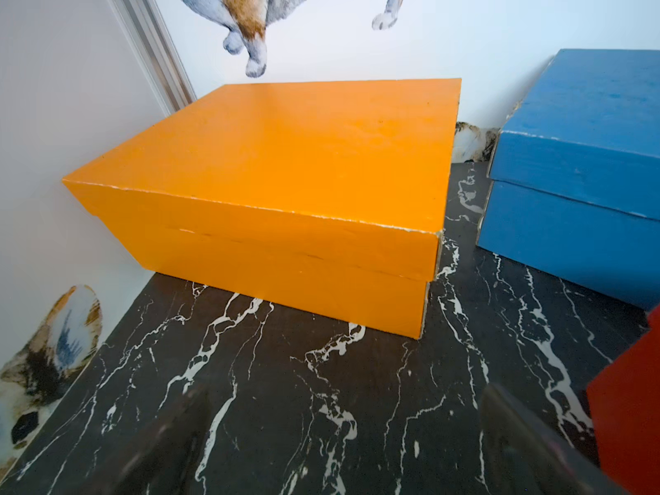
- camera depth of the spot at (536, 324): 22.0 cm
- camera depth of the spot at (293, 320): 26.4 cm
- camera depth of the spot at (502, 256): 27.3 cm
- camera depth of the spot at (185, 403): 8.7 cm
